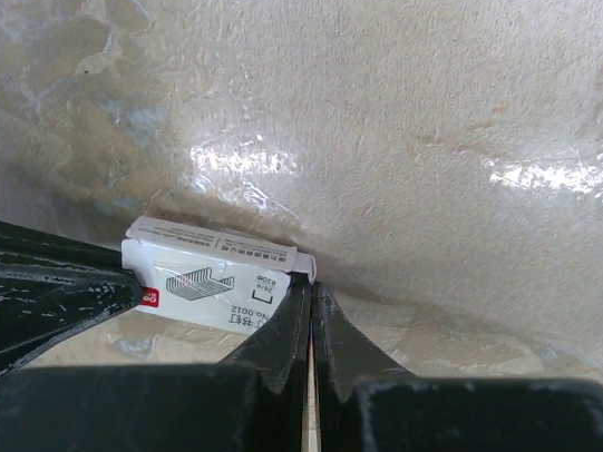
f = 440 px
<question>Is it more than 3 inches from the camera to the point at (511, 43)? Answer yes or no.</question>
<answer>yes</answer>
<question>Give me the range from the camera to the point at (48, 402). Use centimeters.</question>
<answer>3.3 centimeters</answer>
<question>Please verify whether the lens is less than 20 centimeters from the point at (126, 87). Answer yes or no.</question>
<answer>yes</answer>
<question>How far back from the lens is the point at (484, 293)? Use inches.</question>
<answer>5.6 inches</answer>
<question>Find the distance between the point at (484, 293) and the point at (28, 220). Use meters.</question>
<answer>0.177 meters</answer>
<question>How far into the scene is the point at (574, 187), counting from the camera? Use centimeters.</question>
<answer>12.3 centimeters</answer>
